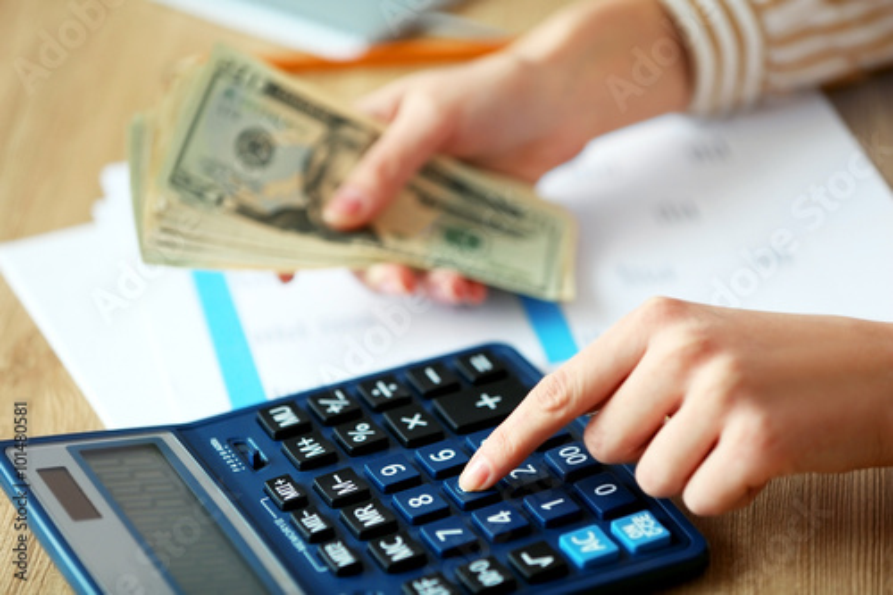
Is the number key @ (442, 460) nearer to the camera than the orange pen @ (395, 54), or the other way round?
The number key
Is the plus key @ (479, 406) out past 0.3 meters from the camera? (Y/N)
Y
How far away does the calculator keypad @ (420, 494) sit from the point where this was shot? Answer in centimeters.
42.6 centimeters
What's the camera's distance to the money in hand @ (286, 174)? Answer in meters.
0.588 meters
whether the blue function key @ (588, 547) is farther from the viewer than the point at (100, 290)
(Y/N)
N
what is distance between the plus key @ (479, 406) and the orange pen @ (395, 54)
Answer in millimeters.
240 millimeters
